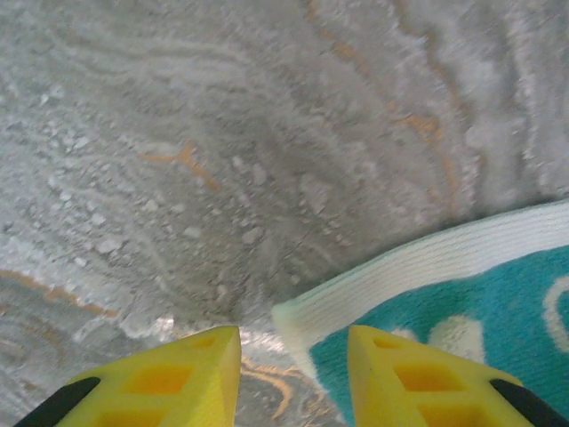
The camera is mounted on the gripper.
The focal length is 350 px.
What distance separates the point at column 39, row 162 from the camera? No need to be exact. 9 centimetres.
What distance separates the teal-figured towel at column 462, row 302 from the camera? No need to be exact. 10 centimetres.
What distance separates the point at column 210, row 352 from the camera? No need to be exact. 7 centimetres.
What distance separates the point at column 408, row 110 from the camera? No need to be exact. 9 centimetres.
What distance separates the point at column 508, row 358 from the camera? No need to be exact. 10 centimetres.
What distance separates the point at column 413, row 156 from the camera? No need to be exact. 9 centimetres.
